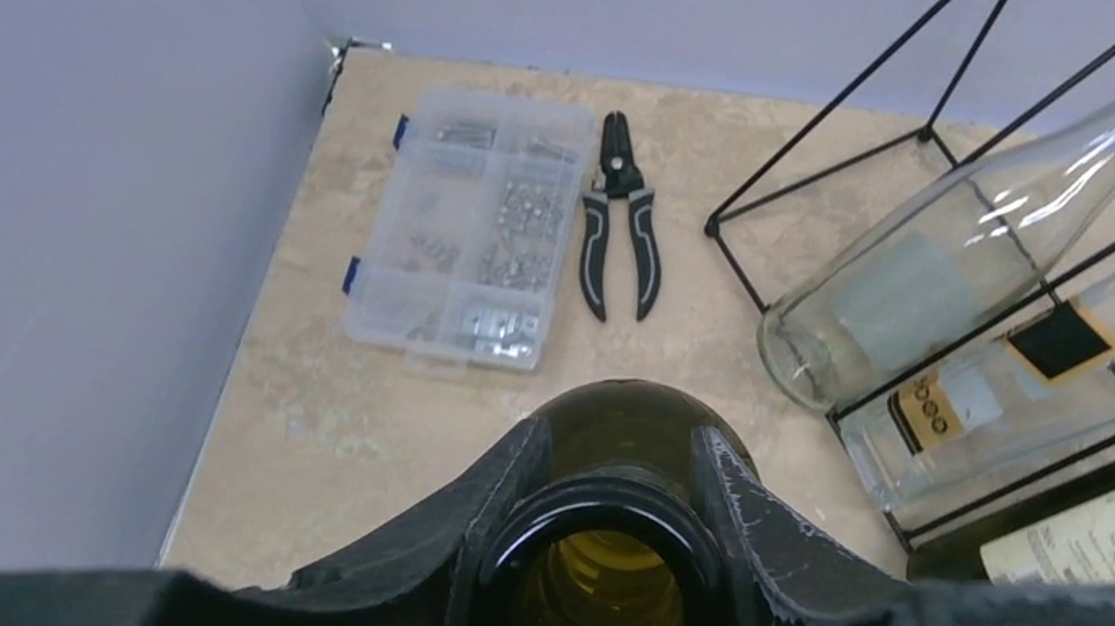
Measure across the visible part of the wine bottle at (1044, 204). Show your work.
True span ≈ 5.9 cm
Edges: (1006, 150), (1072, 244)
Apparent span = √((1072 - 1006)² + (244 - 150)²) = 115 px
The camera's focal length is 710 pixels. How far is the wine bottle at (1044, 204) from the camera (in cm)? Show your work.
Distance from the camera = focal length · true span / apparent span = 710 · 5.9 / 115 = 36.4 cm
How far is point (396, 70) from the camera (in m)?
0.591
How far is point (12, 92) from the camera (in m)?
0.357
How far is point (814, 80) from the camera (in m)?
0.566
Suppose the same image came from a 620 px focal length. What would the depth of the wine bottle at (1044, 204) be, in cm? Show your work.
Distance from the camera = focal length · true span / apparent span = 620 · 5.9 / 115 = 31.8 cm
